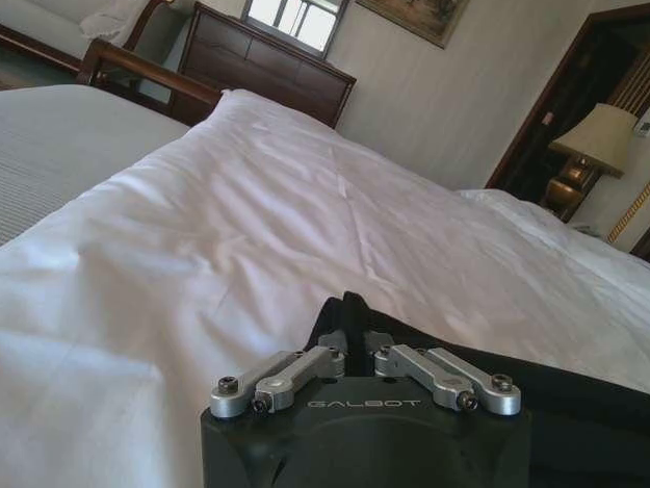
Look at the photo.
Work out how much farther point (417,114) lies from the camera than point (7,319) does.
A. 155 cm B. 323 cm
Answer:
B
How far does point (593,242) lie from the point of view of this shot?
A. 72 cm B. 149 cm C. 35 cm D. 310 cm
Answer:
B
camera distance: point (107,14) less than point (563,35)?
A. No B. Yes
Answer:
B
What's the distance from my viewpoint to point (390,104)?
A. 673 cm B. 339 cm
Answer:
B
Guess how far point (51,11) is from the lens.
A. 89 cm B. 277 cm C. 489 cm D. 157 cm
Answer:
B
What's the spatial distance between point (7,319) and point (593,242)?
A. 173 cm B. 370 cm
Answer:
A
